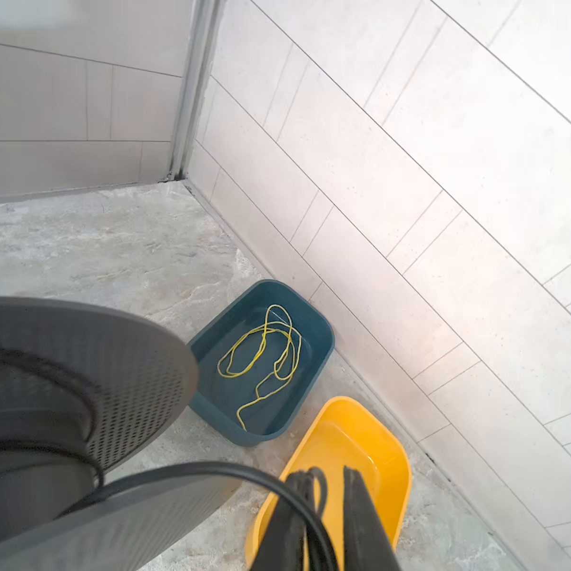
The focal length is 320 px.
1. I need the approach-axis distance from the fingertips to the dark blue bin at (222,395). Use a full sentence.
Counting only the direction the gripper points, the dark blue bin at (222,395) is ahead of the jaw tips by 29.5 cm.
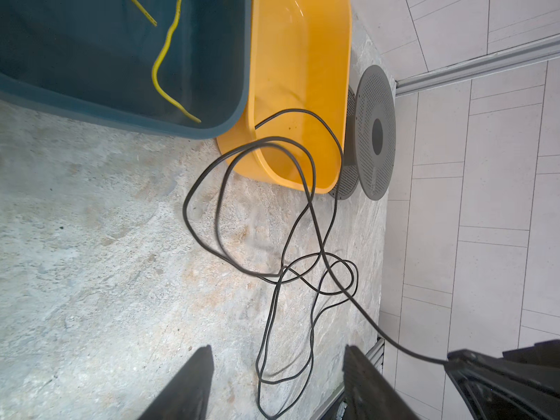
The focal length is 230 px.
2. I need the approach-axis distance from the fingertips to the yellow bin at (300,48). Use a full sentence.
Counting only the direction the gripper points, the yellow bin at (300,48) is ahead of the jaw tips by 32.4 cm.
